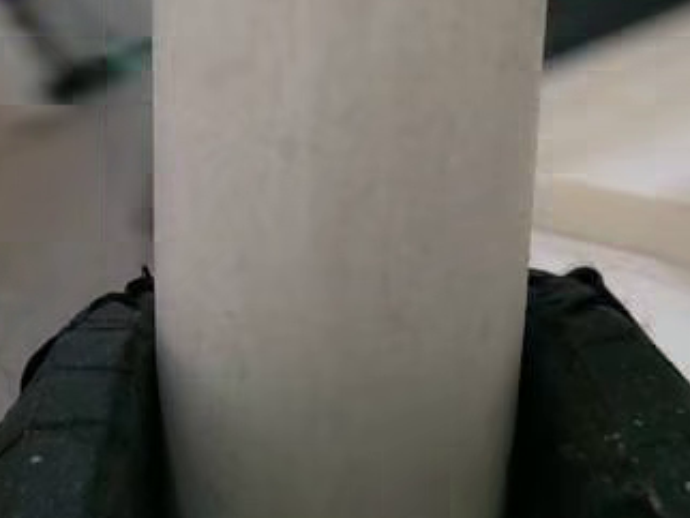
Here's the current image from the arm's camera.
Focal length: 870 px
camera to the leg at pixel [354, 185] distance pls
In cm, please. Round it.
Approximately 7 cm.

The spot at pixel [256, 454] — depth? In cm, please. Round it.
It's about 7 cm away.

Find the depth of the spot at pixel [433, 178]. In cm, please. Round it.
I'd estimate 7 cm.

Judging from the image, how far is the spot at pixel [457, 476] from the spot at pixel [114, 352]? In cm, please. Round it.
Approximately 3 cm.

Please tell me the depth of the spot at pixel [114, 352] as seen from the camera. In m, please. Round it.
The camera is 0.07 m from the spot at pixel [114, 352].

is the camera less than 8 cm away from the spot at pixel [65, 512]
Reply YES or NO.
YES

